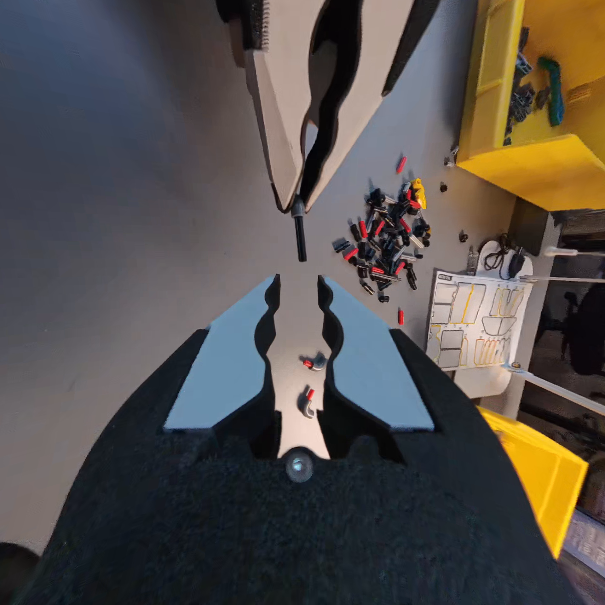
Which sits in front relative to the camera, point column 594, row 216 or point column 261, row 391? Point column 261, row 391.
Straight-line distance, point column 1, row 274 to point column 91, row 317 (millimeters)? 44 millimeters.
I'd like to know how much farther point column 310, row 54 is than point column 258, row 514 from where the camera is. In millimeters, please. 52 millimeters.
